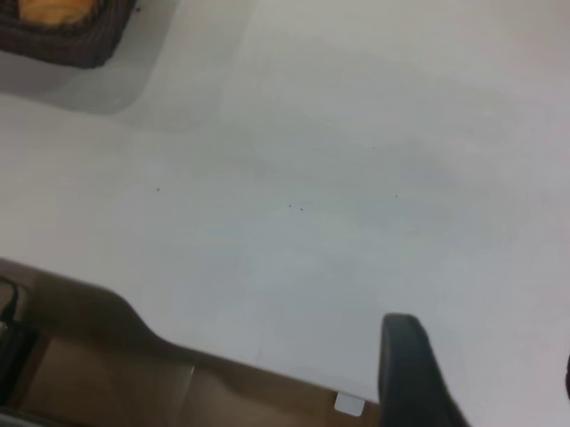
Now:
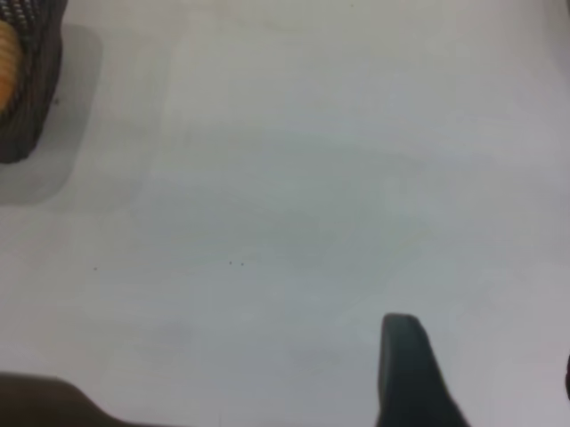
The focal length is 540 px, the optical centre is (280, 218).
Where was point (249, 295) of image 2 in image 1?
[305, 241]
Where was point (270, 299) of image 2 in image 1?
[325, 248]
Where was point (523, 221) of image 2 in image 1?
out of view
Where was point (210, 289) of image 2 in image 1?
[267, 228]
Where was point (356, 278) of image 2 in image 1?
[417, 242]
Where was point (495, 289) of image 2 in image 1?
[563, 277]
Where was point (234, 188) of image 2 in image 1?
[306, 128]
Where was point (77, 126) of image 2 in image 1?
[156, 39]
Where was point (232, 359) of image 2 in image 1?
[278, 301]
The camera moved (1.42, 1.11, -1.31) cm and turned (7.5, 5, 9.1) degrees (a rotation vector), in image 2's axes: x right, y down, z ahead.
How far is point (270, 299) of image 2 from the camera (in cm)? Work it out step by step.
Match in image 1: (325, 248)
Lens distortion: small
With the camera's turn undone = (325, 248) rotated by (-7.5, -5, -9.1) degrees = (288, 315)
Shift in x = 288 - 270 = 18 px
Pixels from centre = 288 - 280 = 8 px
Depth = (focal length * move right - pixels from centre * move ahead) / shift = (540 * 1.42 - 8 * (-1.31)) / 18 = (766.8 - (-10.48)) / 18 = 777.28 / 18 = 43.2 cm
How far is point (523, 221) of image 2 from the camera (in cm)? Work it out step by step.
Match in image 1: out of view, so can't triangulate
Depth by eye: about 48.2 cm
